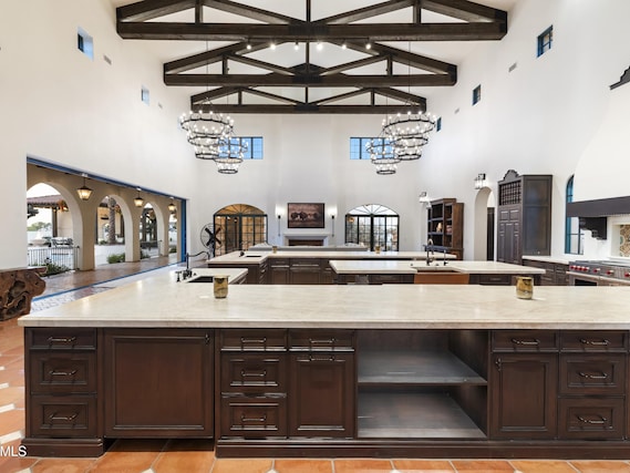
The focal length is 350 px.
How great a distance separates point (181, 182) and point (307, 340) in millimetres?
12280

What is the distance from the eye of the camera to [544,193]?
707cm

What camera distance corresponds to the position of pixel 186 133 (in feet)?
43.8

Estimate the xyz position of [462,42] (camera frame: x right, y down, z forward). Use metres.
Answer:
(4.19, -5.53, 10.23)

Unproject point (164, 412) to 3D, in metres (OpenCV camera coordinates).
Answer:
(-0.88, 1.03, 2.03)

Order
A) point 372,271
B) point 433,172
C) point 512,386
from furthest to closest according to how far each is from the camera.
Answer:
point 433,172 > point 372,271 > point 512,386

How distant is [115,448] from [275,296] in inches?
52.8

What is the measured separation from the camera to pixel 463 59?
35.9ft

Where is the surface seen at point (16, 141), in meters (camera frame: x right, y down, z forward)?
(-4.55, -1.45, 5.18)

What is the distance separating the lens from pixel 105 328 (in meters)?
1.98

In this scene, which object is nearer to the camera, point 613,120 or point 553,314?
point 553,314

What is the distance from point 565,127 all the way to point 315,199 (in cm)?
941

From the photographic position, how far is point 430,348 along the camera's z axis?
270 cm

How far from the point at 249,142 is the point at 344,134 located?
426cm

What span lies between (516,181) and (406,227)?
27.4 ft

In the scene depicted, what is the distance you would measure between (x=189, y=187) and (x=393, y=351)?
1290cm

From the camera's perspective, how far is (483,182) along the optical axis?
9.41m

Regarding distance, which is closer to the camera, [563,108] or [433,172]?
[563,108]

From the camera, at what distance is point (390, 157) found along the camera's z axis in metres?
11.0

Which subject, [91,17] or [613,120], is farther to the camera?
[91,17]

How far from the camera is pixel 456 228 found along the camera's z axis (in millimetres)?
11036

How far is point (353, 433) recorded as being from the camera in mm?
2057

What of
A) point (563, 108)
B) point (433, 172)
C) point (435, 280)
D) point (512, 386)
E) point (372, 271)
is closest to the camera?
point (512, 386)
